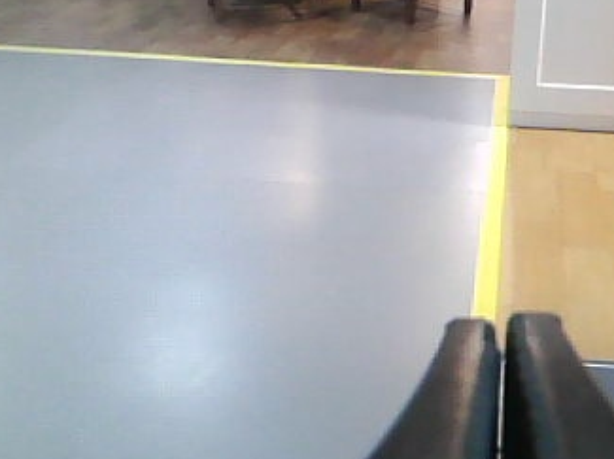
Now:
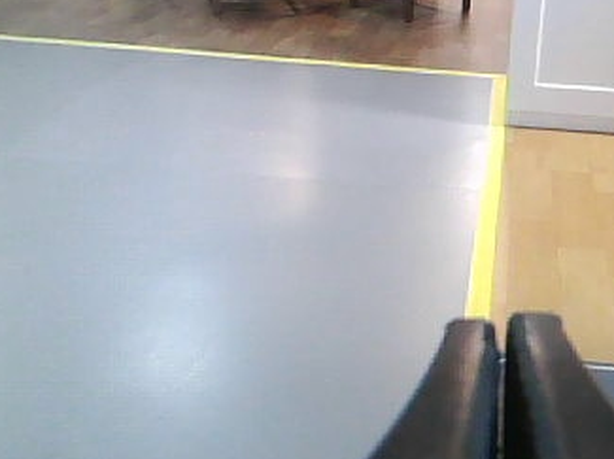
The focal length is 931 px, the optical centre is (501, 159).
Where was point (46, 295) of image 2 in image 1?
[53, 304]
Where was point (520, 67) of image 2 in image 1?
[522, 67]
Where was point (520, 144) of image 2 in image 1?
[523, 144]
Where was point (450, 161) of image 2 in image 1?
[454, 163]
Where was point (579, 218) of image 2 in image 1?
[584, 217]
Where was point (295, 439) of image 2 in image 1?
[304, 443]
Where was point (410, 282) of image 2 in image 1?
[417, 284]
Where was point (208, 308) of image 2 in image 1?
[215, 314]
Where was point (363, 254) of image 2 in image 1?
[369, 257]
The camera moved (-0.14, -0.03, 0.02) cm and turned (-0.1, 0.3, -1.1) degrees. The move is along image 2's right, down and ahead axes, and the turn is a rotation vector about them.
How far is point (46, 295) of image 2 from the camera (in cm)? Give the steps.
Match in image 1: (53, 304)
Lens distortion: small
Corrected for the turn = (53, 304) rotated by (0.1, -0.3, 1.1) degrees = (44, 294)
Parallax in x = 44 - 46 = -2 px, too small to triangulate
Depth ≈ 195.8 cm
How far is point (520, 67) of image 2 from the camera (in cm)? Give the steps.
Match in image 1: (522, 67)
Lens distortion: small
Corrected for the turn = (522, 67) rotated by (0.1, -0.3, 1.1) degrees = (519, 66)
Parallax in x = 519 - 520 = -1 px, too small to triangulate
Depth ≈ 311.5 cm
